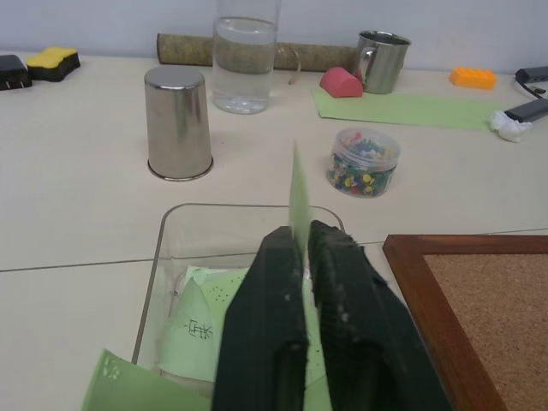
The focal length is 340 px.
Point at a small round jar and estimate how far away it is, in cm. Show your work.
Location: (364, 162)
Edge pixels: (331, 154), (393, 171)
Apparent size = sqrt((393 - 331)^2 + (171 - 154)^2) = 64 px
Real size ≈ 5.9 cm
Depth = focal length * real size / apparent size = 340 * 5.9 / 64 = 31.3 cm
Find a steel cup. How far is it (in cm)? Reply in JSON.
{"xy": [177, 122], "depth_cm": 27.7}
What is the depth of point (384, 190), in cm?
31.6
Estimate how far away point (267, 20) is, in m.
0.368
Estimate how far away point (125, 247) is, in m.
0.237
